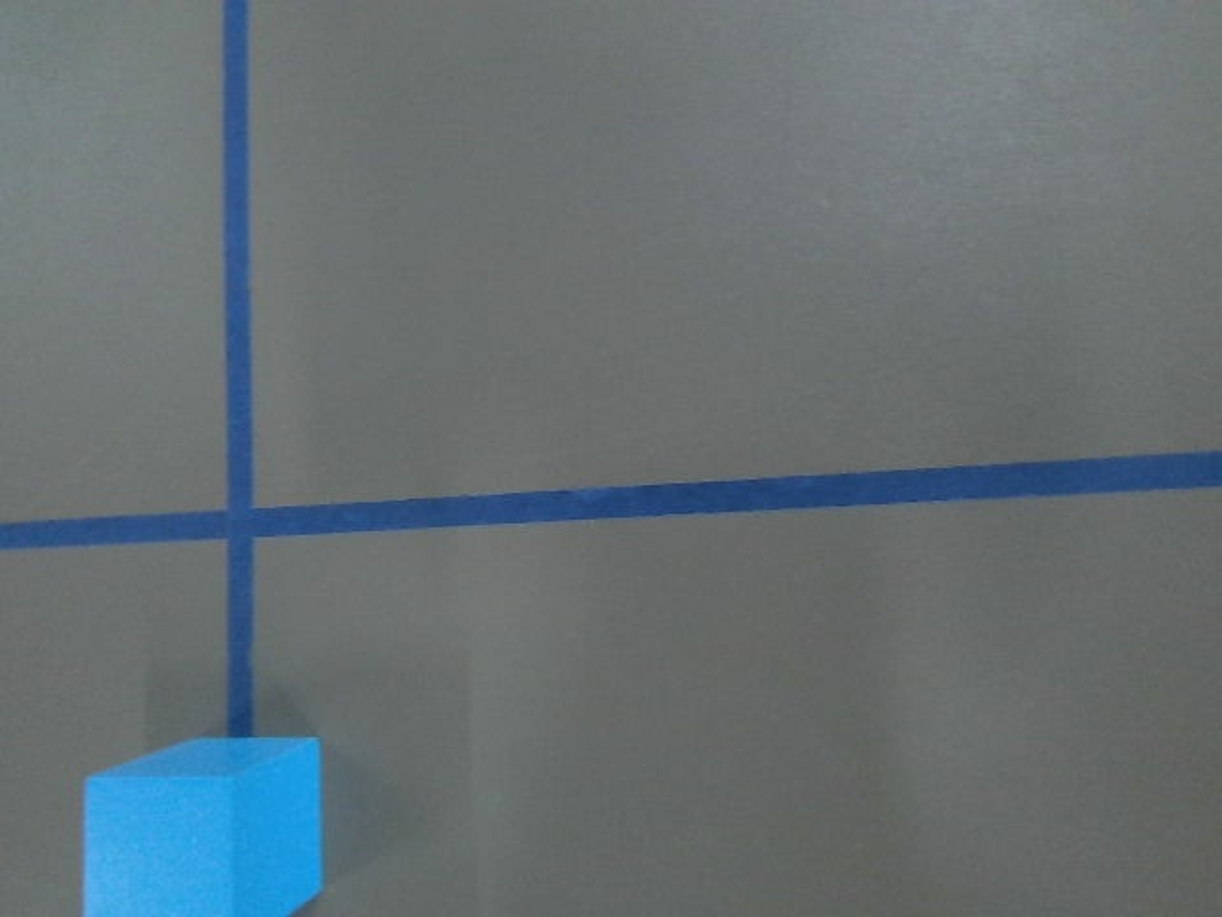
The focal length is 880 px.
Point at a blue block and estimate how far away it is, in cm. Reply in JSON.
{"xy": [205, 826], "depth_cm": 24.7}
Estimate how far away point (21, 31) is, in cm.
34.2
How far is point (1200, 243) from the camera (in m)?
0.253
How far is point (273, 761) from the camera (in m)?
0.271
